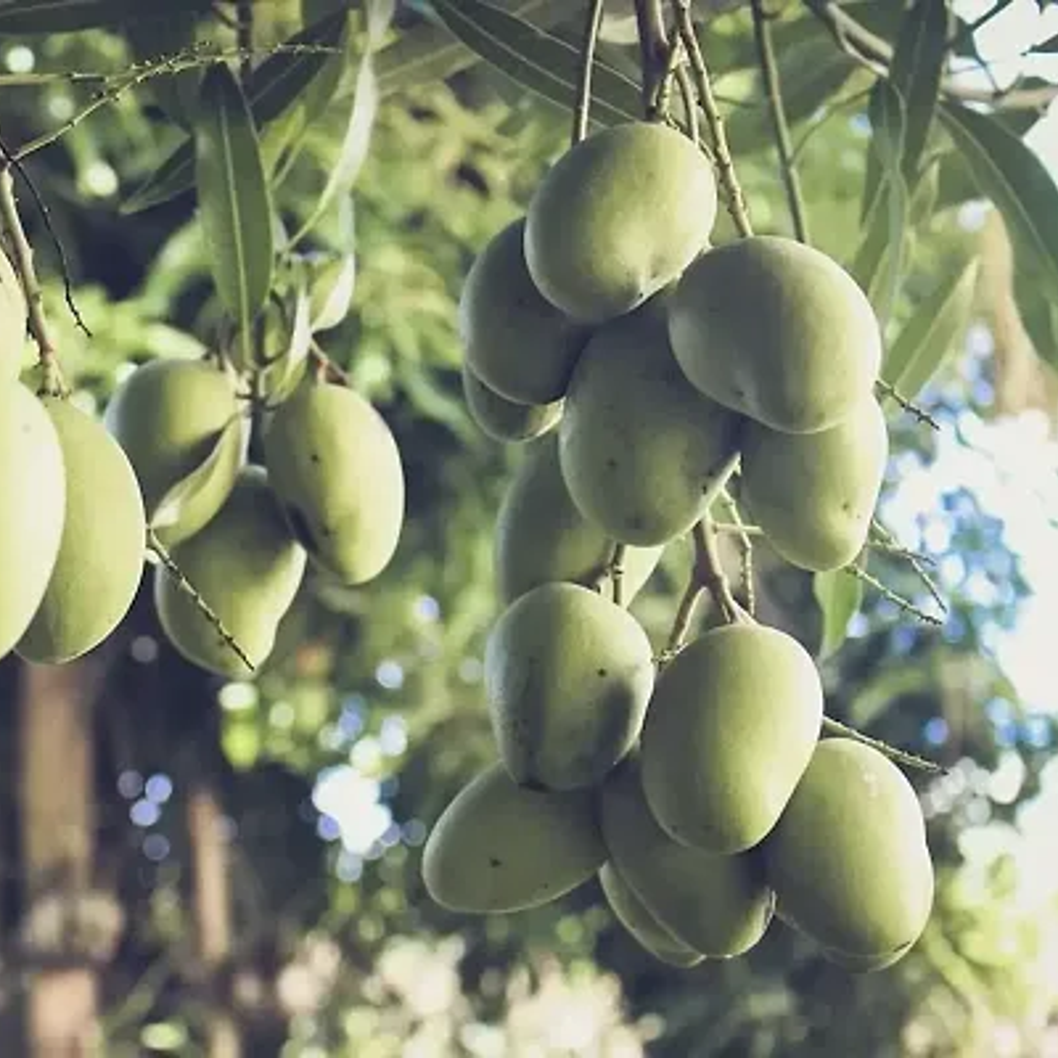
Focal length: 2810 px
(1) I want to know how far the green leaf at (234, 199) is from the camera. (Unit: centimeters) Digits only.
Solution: 129.6
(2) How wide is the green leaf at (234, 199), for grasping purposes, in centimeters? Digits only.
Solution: 3.4
